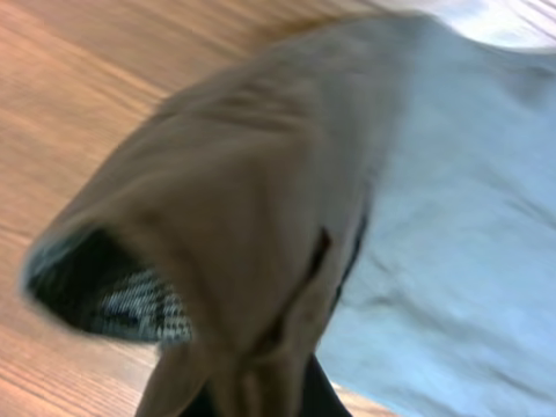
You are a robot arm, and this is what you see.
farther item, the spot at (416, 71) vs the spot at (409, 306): The spot at (409, 306).
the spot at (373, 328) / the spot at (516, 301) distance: 9.9cm.
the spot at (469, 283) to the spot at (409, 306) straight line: 4.4cm.
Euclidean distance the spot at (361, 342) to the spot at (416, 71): 19.5cm.
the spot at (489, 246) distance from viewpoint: 25.1cm.
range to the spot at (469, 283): 26.2cm.
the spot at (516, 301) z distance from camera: 26.3cm.
